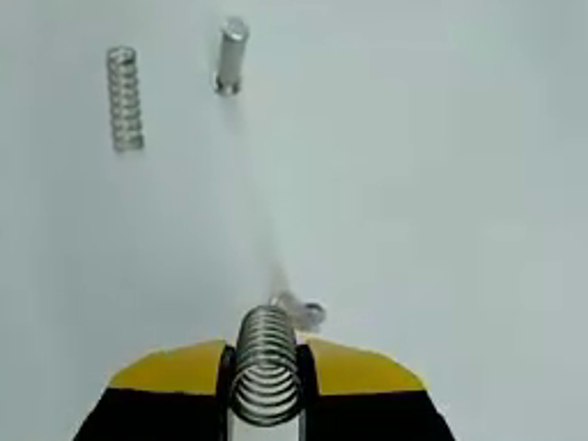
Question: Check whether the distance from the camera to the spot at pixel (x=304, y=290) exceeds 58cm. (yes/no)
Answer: no

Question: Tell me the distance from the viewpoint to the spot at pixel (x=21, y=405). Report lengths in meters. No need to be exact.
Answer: 0.20

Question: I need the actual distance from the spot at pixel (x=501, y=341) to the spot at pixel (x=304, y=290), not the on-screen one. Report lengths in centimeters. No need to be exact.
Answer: 12

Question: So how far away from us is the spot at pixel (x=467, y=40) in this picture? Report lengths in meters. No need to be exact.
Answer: 0.28

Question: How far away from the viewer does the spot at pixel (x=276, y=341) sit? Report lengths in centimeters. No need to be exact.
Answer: 13

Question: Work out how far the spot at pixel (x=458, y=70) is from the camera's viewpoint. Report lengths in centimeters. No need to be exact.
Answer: 27

